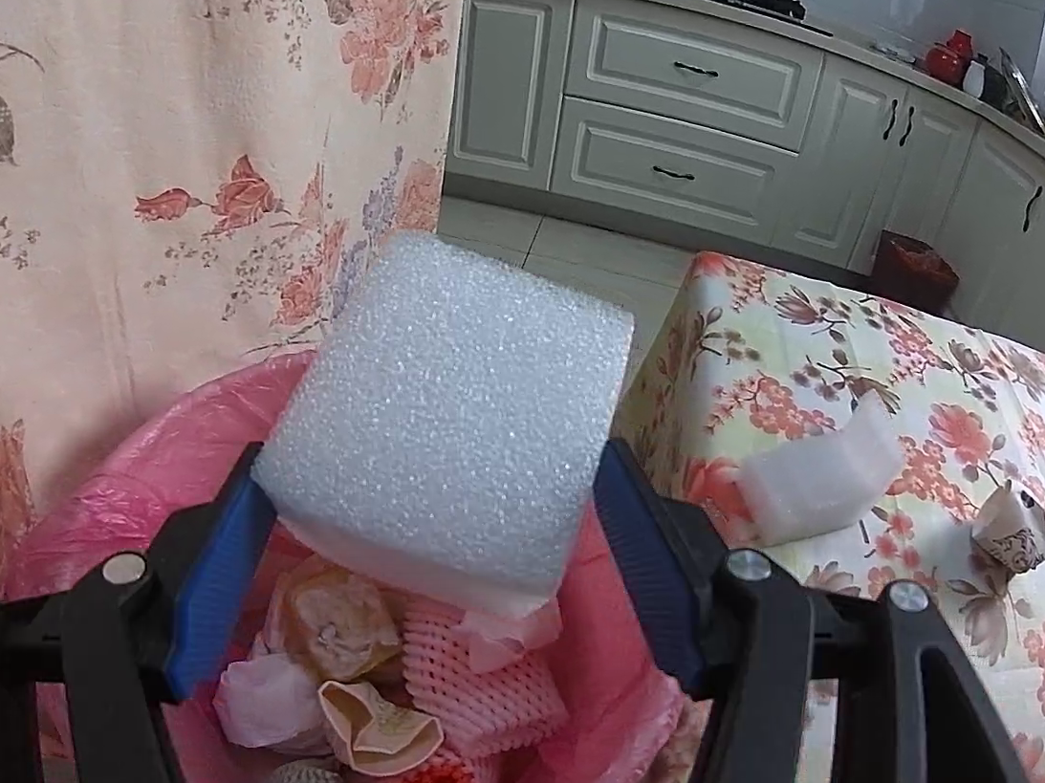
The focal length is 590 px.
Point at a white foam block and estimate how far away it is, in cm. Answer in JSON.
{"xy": [431, 454], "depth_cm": 10.8}
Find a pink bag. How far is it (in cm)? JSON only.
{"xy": [622, 705], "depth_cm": 16.7}
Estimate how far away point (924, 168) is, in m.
1.30
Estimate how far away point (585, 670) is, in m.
0.25
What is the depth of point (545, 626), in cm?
26.9
